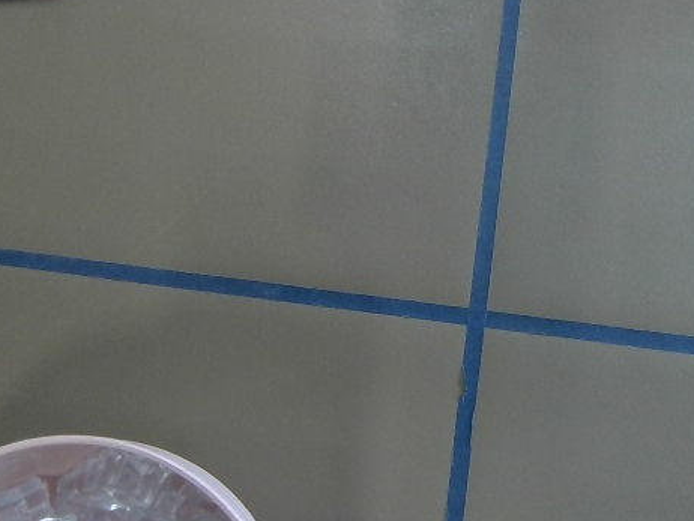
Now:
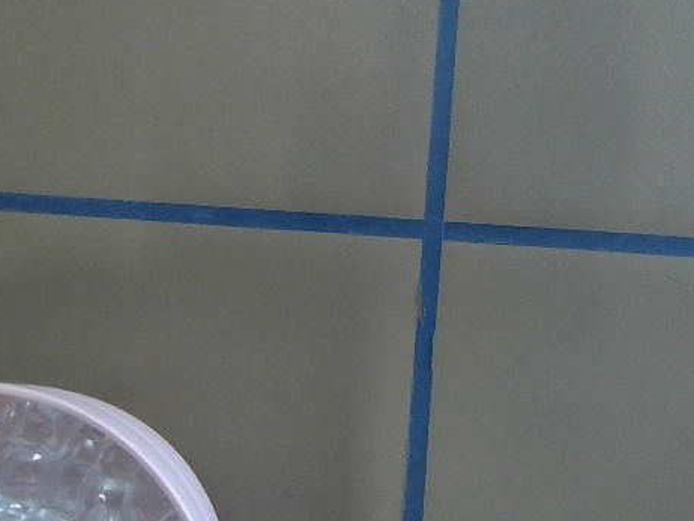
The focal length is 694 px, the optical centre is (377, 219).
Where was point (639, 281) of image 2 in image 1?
[658, 375]
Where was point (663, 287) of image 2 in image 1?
[679, 382]
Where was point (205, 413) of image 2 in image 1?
[261, 474]
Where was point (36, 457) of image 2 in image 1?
[114, 507]
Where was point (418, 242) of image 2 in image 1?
[462, 328]
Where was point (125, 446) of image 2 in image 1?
[215, 500]
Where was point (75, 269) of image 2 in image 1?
[152, 334]
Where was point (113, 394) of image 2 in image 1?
[177, 451]
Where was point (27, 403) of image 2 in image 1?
[120, 453]
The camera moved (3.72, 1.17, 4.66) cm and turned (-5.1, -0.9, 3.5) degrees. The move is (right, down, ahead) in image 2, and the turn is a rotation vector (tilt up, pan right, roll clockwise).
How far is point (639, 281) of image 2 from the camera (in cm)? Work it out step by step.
In image 1: (658, 375)
Lens distortion: small
Without the rotation = (658, 375) rotated by (5.1, 0.9, -3.5) degrees = (674, 295)
Parallax in x = 674 - 639 = 35 px
Pixels from centre = 674 - 377 = 297 px
Depth = (focal length * move right - pixels from centre * move ahead) / parallax = (694 * 3.72 - 297 * 4.66) / 35 = (2581.68 - 1384.02) / 35 = 1197.66 / 35 = 34.2 cm
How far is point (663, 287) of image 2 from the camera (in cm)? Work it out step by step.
In image 1: (679, 382)
Lens distortion: small
Without the rotation = (679, 382) rotated by (5.1, 0.9, -3.5) degrees = (695, 300)
Parallax in x = 695 - 663 = 32 px
Pixels from centre = 695 - 377 = 318 px
Depth = (focal length * move right - pixels from centre * move ahead) / parallax = (694 * 3.72 - 318 * 4.66) / 32 = (2581.68 - 1481.88) / 32 = 1099.8 / 32 = 34.4 cm
